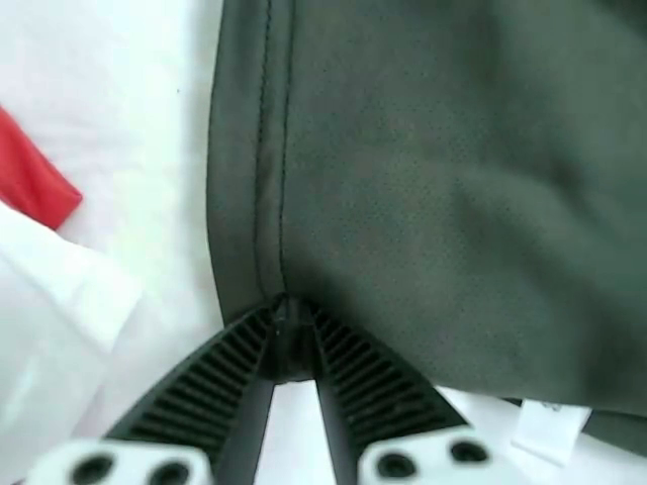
Where along the depth axis is the spot at pixel (591, 412), counting from the camera? Tell me briefly.
Maybe 5 in.

Which one's nearer, the spot at pixel (79, 451) or the spot at pixel (258, 28)? Answer in a sentence.
The spot at pixel (79, 451) is nearer the lens.

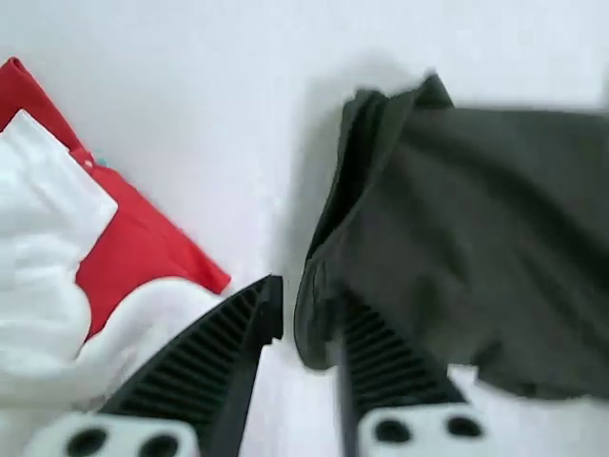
Where along the depth axis is the spot at pixel (424, 151), counting from the camera? Tell me briefly.
Maybe 9 in.

